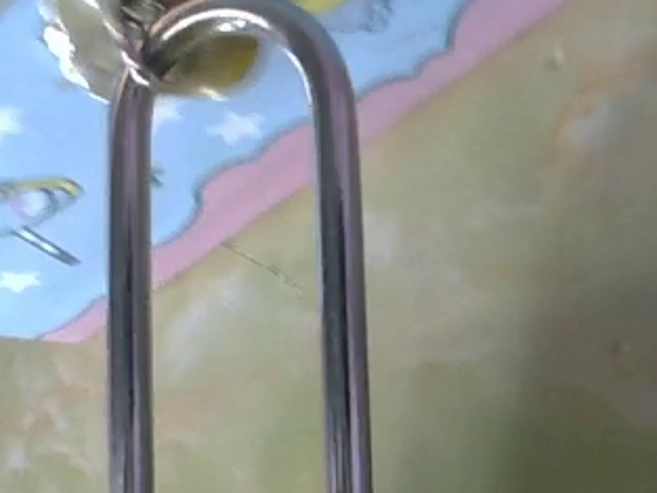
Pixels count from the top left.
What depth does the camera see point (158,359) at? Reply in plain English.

The z-distance from the camera to point (158,359) is 14 cm.

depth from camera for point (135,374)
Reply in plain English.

Relative to the camera, point (135,374) sits at a depth of 8 cm.

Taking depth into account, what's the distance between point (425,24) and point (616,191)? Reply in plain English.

The real-world distance between point (425,24) and point (616,191) is approximately 3 cm.

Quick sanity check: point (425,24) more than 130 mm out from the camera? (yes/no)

no

